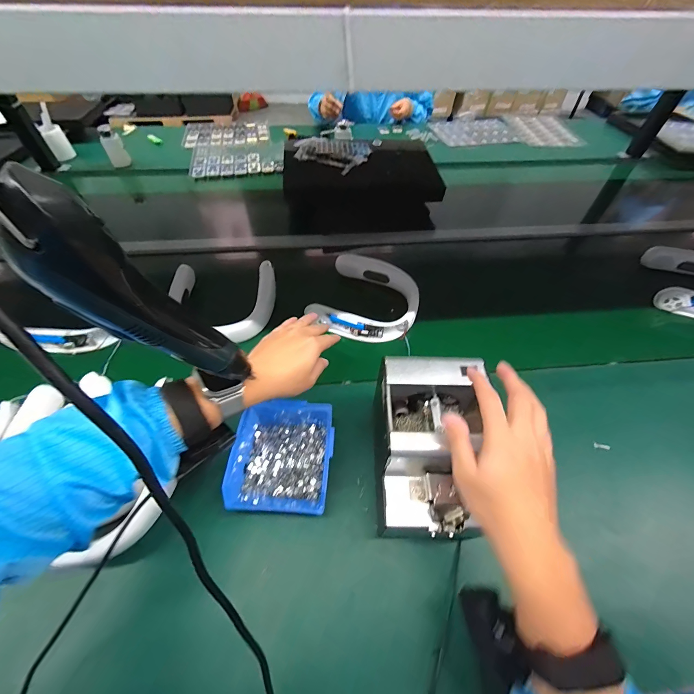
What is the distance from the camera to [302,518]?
1.350 ft

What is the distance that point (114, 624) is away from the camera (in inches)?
14.16

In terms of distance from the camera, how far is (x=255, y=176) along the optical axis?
1065mm

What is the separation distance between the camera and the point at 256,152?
112.0 centimetres

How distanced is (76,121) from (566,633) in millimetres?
1772

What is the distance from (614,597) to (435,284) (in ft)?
2.477

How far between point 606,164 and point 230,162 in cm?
143.5

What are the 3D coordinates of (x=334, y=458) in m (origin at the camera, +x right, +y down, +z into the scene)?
(-0.018, 0.161, 0.456)

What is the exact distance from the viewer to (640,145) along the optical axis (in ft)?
3.942

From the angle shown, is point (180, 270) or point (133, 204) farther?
point (133, 204)

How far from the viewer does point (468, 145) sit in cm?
122.3

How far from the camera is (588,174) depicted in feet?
4.302

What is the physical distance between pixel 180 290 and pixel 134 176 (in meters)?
0.806

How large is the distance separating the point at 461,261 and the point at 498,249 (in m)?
0.107

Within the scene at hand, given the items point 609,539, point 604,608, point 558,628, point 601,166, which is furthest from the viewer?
point 601,166

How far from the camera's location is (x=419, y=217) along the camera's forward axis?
2.938ft

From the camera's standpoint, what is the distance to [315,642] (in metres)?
0.344

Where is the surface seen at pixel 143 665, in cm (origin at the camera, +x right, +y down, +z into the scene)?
(-23.1, 36.2, 35.7)

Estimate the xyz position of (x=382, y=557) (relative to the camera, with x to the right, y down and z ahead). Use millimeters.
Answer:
(44, 258, 387)

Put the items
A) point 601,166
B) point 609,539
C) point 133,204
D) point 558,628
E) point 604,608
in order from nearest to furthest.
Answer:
point 558,628 < point 604,608 < point 609,539 < point 133,204 < point 601,166

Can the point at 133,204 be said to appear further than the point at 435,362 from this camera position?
Yes

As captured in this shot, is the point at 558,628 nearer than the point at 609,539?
Yes

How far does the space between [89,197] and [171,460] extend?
1212 millimetres
